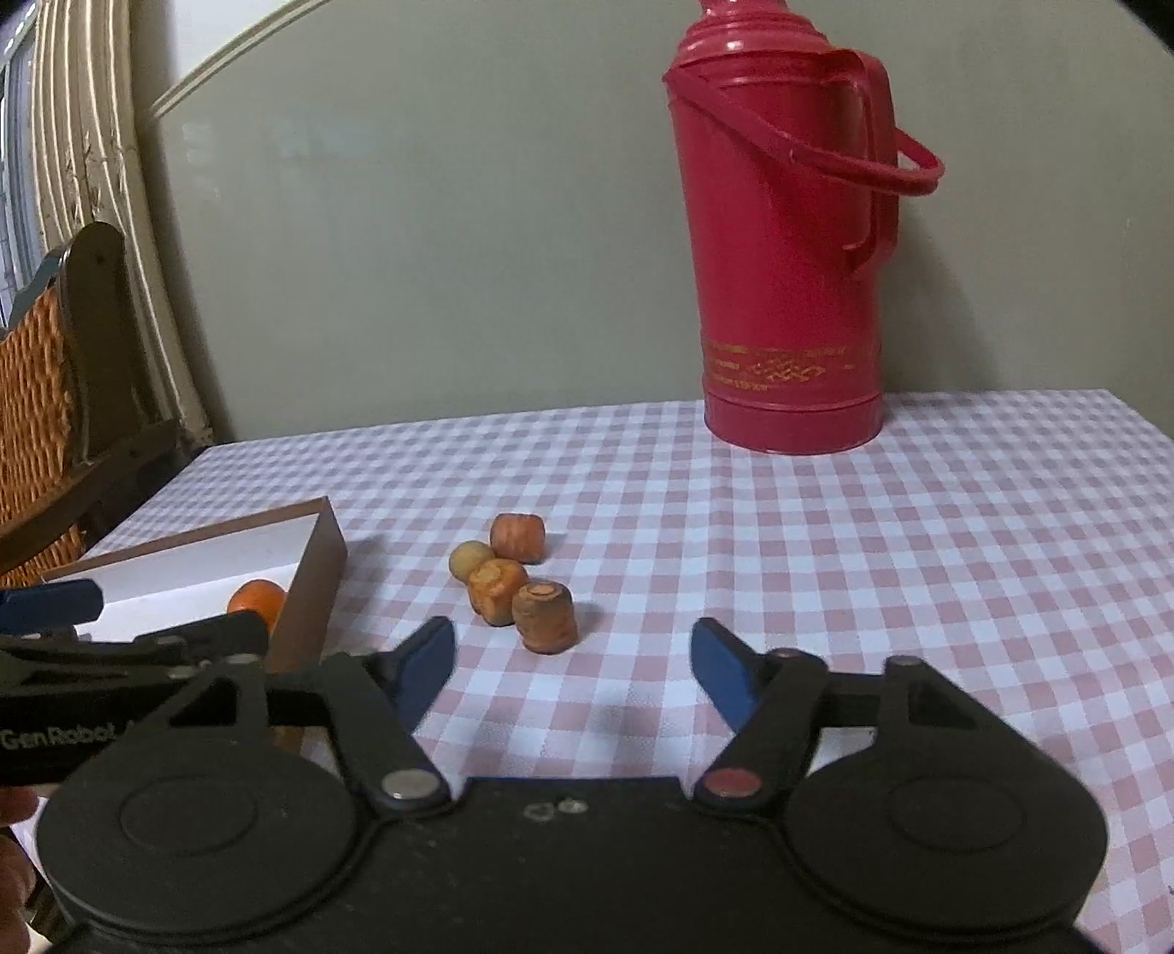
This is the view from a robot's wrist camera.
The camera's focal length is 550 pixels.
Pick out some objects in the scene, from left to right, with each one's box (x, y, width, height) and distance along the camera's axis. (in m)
1. cardboard box: [44, 498, 303, 173]; 0.342 m
2. orange round fruit: [227, 579, 59, 54]; 0.271 m
3. small round tan ball: [448, 541, 47, 42]; 0.296 m
4. red thermos flask: [664, 0, 280, 454]; 0.239 m

